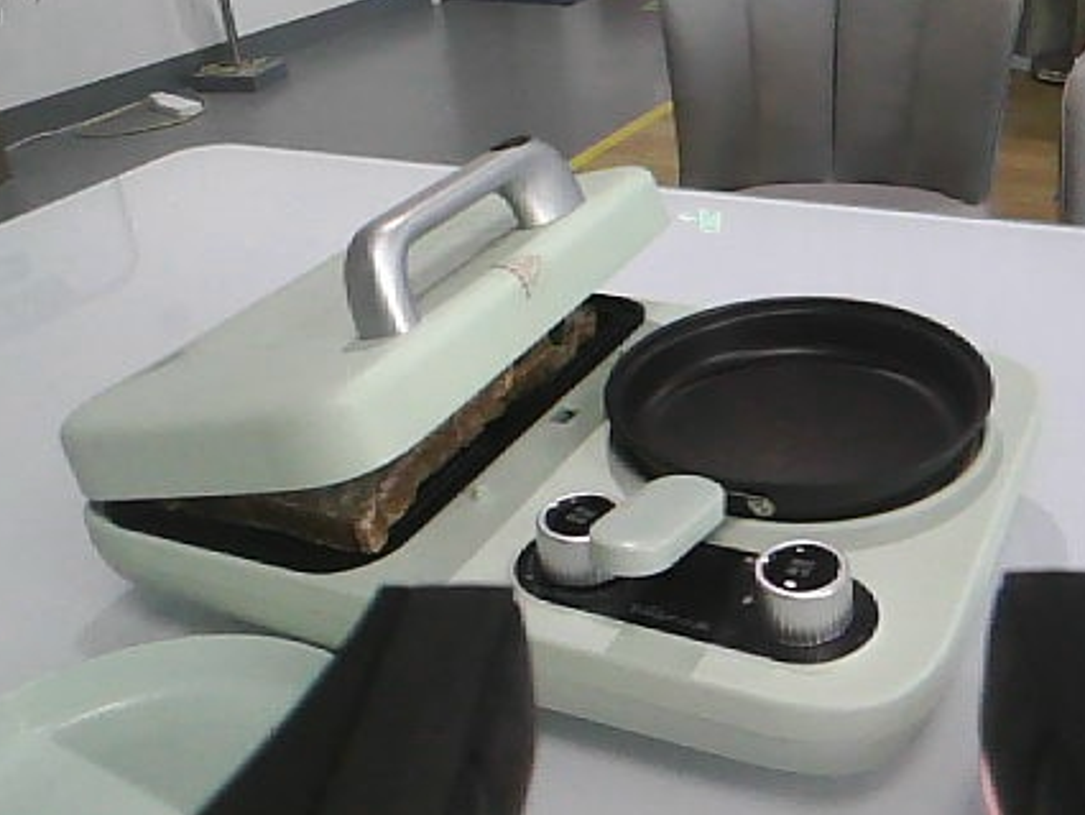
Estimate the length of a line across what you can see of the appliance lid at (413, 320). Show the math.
True size ~ 26.0 cm
Opposite edges: (131, 500), (646, 173)
Apparent size = sqrt((646 - 131)**2 + (500 - 173)**2) = 610 px
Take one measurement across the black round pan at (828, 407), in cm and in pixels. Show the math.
True size ~ 15.7 cm
Opposite edges: (606, 408), (989, 408)
Apparent size = 989 - 606 = 383 px
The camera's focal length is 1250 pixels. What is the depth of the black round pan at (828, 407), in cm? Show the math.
Distance = focal length * true size / apparent size = 1250 * 15.7 / 383 = 51.2 cm
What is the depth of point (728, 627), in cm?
42.0
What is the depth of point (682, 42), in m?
1.71
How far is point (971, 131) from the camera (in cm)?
171.1
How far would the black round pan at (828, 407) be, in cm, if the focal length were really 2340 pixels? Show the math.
Distance = focal length * true size / apparent size = 2340 * 15.7 / 383 = 95.9 cm
